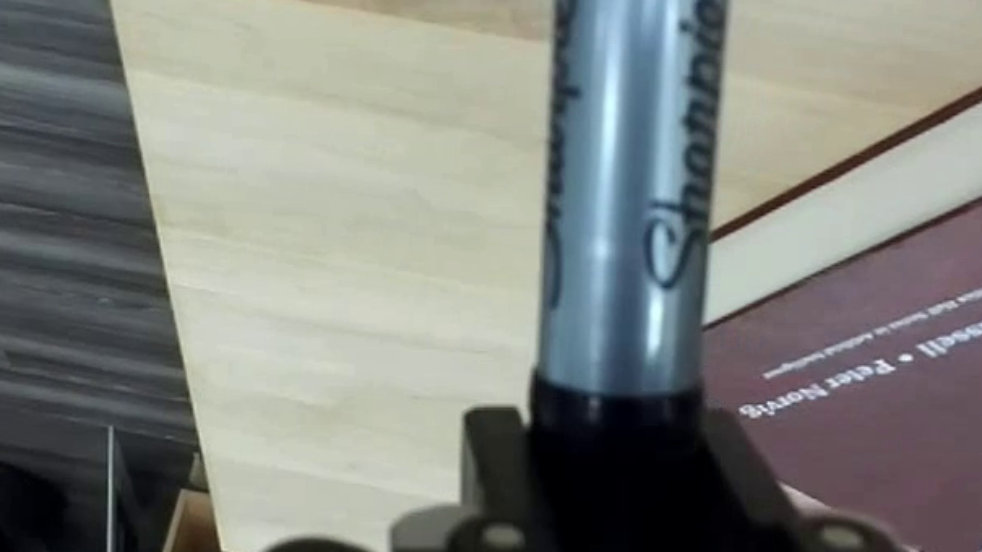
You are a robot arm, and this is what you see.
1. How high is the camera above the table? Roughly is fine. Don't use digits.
Twenty-six centimetres.
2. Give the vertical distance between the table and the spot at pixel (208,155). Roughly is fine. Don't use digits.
Zero centimetres.
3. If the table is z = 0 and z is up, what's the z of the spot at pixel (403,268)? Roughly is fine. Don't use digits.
Zero centimetres.
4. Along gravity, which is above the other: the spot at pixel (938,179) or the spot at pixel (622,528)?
The spot at pixel (622,528).
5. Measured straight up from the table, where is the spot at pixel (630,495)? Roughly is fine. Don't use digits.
Nineteen centimetres.
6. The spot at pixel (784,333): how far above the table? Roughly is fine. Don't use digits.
Four centimetres.
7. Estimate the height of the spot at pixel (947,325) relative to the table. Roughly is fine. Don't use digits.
Four centimetres.
